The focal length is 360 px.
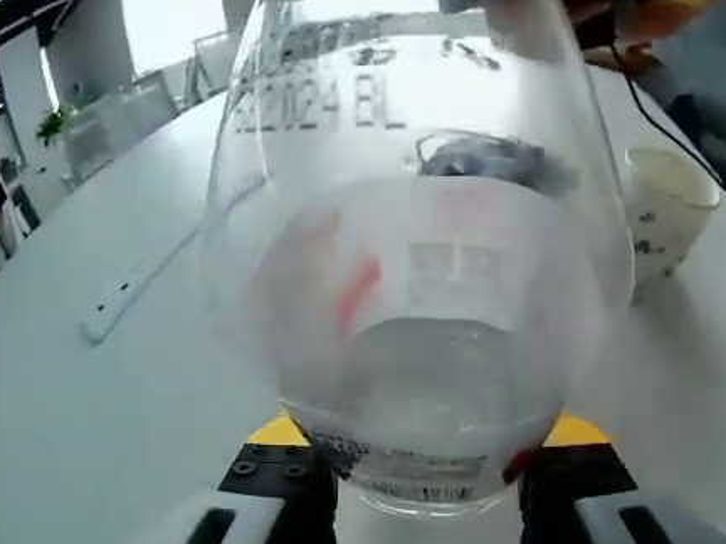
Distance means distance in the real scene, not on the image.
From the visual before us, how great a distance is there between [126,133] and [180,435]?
1.892 meters

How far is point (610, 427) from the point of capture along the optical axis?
0.439 feet

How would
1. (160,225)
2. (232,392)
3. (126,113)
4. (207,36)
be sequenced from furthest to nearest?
1. (207,36)
2. (126,113)
3. (160,225)
4. (232,392)

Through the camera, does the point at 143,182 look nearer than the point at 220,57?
Yes

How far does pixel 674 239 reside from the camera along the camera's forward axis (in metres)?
0.147

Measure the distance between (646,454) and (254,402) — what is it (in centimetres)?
21.1

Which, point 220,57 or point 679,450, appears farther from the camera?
point 220,57

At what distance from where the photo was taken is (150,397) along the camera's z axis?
0.652ft

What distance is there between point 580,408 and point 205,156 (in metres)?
0.566

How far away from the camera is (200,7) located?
7.774ft

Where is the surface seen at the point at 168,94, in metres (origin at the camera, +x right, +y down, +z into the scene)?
(-1.092, -0.930, 1.556)

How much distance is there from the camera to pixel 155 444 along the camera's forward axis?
6.79 inches

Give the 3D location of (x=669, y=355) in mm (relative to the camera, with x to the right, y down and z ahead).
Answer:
(179, 52, 149)

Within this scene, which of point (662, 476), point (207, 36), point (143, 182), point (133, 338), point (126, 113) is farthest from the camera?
point (207, 36)

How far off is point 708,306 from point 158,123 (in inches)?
82.57

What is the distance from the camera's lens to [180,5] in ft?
7.892

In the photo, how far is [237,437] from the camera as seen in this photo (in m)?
0.172

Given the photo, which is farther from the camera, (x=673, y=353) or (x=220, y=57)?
(x=220, y=57)

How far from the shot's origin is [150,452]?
0.553ft

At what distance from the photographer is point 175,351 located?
8.86 inches

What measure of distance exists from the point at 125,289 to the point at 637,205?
41.5 centimetres

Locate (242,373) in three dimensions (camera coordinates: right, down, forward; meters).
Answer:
(-0.075, 0.061, 0.203)

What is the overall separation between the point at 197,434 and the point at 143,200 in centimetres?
39.4
